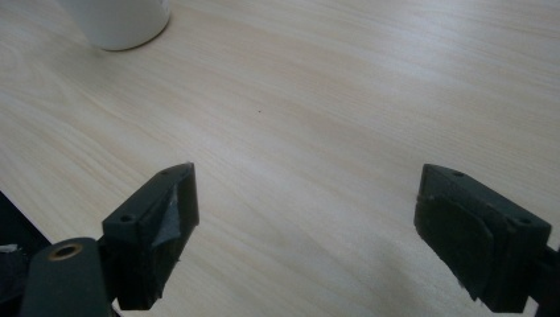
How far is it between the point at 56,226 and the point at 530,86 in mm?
269

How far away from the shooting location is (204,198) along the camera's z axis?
147 millimetres

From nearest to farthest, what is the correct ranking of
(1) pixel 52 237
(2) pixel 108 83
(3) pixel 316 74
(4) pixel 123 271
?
(4) pixel 123 271 → (1) pixel 52 237 → (3) pixel 316 74 → (2) pixel 108 83

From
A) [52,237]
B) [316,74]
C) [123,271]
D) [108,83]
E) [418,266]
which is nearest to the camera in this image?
[123,271]

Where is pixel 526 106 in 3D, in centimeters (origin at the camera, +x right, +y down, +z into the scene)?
(13.4, -2.8, 15.4)

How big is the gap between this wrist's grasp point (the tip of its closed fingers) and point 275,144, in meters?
0.051

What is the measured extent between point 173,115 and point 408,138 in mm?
140

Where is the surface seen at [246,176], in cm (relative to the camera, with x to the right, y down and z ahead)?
(-1.7, 1.0, 15.1)

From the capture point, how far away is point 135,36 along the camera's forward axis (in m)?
0.217

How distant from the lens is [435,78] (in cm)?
17.2

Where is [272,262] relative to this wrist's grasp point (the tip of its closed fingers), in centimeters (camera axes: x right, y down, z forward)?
(-1.2, 4.0, 1.5)

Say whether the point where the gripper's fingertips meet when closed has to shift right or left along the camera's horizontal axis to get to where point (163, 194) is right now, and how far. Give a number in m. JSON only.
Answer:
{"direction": "left", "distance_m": 0.039}

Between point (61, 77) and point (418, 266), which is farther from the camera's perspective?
point (61, 77)

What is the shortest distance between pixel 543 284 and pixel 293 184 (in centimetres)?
9.9

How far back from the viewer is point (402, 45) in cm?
19.1

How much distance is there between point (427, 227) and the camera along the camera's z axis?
0.090 meters

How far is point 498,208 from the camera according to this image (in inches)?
2.56

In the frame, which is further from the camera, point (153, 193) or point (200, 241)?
point (200, 241)

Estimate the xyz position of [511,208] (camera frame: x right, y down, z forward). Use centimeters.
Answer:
(5.3, 1.1, 6.5)

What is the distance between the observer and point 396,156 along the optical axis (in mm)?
147

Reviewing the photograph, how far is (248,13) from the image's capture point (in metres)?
0.233

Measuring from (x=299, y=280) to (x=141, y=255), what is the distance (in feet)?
0.250

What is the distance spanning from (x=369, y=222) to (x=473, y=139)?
73mm

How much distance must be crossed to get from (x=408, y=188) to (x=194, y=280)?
10.8 centimetres

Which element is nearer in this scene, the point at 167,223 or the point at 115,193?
the point at 167,223

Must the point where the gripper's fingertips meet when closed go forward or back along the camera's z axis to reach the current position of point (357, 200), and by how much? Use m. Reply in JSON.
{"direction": "forward", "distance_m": 0.025}

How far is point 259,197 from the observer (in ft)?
0.473
